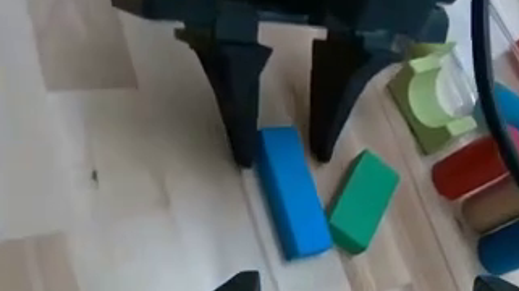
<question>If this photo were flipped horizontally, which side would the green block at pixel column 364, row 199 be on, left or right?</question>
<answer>left</answer>
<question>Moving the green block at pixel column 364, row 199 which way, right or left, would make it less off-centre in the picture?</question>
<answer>left</answer>
